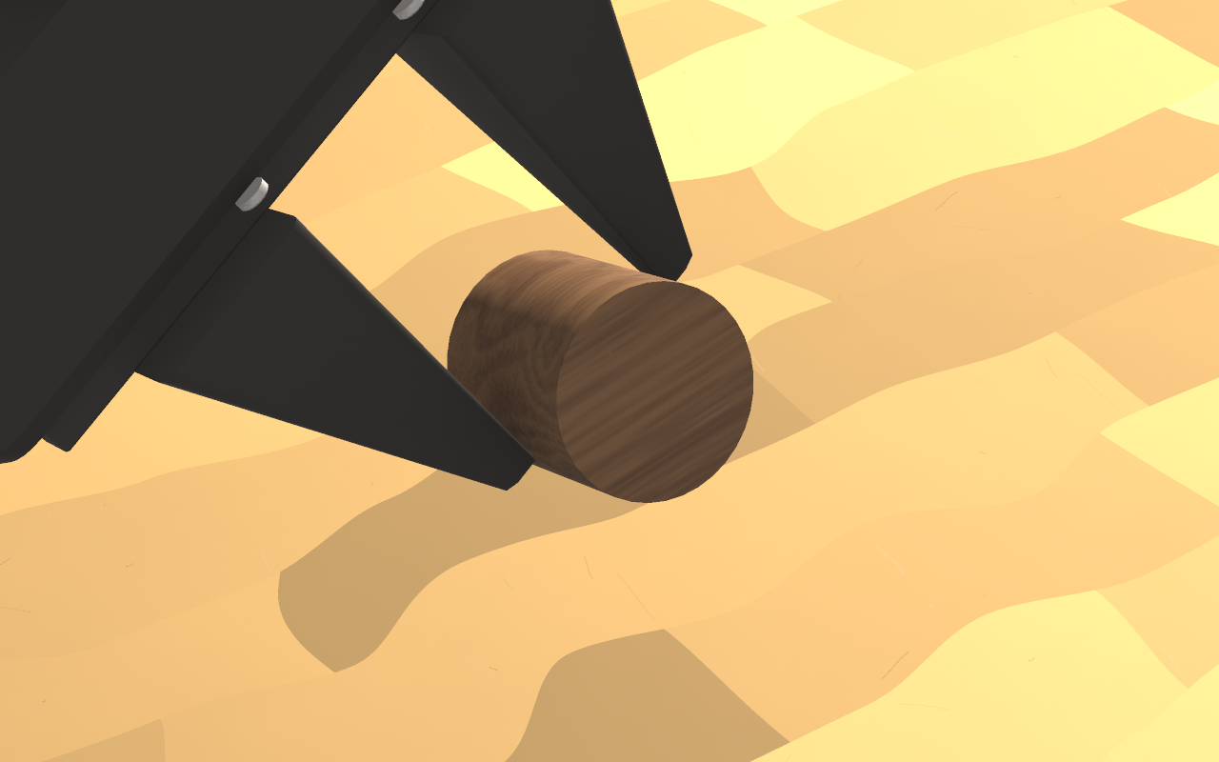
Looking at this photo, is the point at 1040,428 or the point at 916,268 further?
the point at 916,268

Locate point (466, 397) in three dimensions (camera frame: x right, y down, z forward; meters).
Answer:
(-0.020, 0.002, 0.482)

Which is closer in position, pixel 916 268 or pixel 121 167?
pixel 121 167

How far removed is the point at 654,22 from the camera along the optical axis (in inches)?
53.69

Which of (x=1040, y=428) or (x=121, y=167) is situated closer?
(x=121, y=167)

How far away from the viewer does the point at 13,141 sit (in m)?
0.44

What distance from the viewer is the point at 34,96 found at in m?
0.44

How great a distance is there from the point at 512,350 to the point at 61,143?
7.8cm

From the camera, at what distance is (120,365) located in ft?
1.51

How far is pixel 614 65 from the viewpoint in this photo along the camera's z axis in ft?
1.58

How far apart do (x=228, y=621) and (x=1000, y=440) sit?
0.869 ft

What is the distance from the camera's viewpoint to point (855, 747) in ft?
3.25

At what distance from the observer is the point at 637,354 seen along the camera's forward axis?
0.48m

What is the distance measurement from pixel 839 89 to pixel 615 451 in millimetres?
854

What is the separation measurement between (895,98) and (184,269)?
876 millimetres

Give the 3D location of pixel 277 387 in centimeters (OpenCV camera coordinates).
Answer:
(-4.5, 0.1, 46.2)

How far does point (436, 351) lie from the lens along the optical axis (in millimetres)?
1160

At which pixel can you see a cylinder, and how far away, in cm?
(606, 372), 47.9 cm
